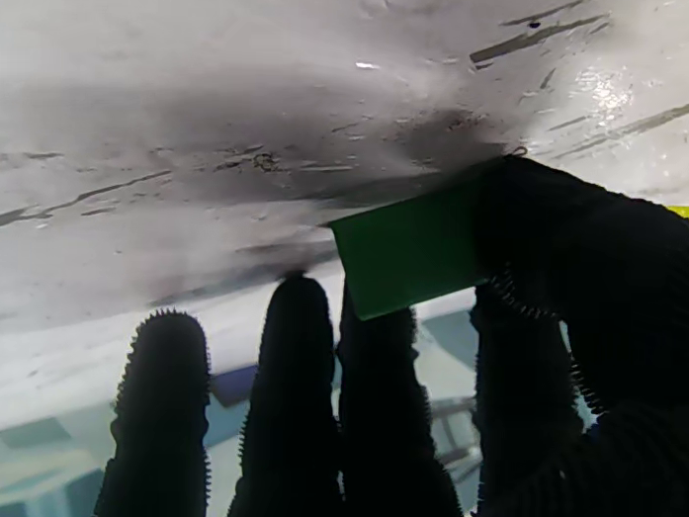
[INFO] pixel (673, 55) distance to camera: 74 mm
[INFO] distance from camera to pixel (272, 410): 117 mm
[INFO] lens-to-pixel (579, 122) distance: 91 mm
